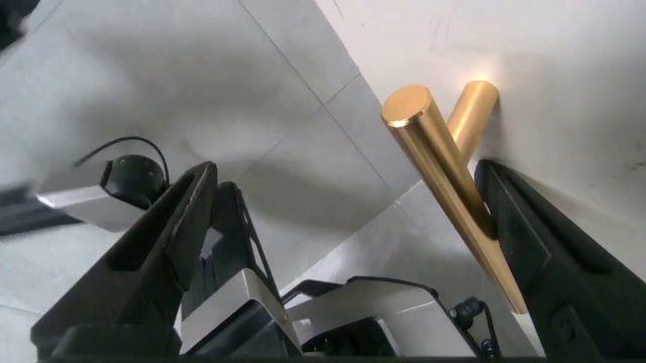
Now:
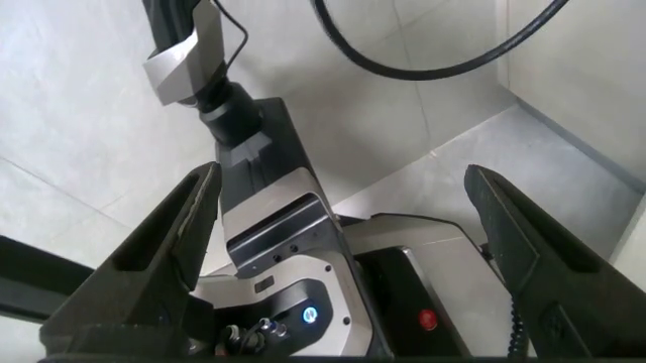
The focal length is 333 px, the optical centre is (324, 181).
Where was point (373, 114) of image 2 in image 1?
[324, 179]
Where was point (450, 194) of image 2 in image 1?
[417, 245]
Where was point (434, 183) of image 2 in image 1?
[401, 235]
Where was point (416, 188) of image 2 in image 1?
[384, 241]
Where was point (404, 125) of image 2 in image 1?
[359, 183]
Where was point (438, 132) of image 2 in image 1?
[398, 183]
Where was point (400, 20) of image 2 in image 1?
[323, 96]
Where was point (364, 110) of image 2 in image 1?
[313, 178]
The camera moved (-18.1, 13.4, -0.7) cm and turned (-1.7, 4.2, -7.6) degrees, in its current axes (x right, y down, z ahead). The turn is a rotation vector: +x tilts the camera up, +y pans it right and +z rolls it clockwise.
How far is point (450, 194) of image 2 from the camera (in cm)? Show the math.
In image 1: (417, 245)
Lens distortion: small
Without the rotation = (417, 245) rotated by (1.7, -4.2, 7.6) degrees = (382, 244)
Parallax in x = 382 − 450 = -68 px
Pixels from centre = 382 − 324 = 58 px
Depth = (focal length × move right − pixels from centre × move ahead) ÷ parallax = (333 × (-18.1) − 58 × (-0.7)) ÷ (-68) = (-6027.3 − (-40.6)) ÷ (-68) = -5986.7 ÷ (-68) = 88.0 cm
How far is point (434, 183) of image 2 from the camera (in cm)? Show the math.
In image 1: (401, 235)
Lens distortion: small
Without the rotation = (401, 235) rotated by (1.7, -4.2, 7.6) degrees = (368, 232)
Parallax in x = 368 − 434 = -66 px
Pixels from centre = 368 − 324 = 44 px
Depth = (focal length × move right − pixels from centre × move ahead) ÷ parallax = (333 × (-18.1) − 44 × (-0.7)) ÷ (-66) = (-6027.3 − (-30.8)) ÷ (-66) = -5996.5 ÷ (-66) = 90.9 cm
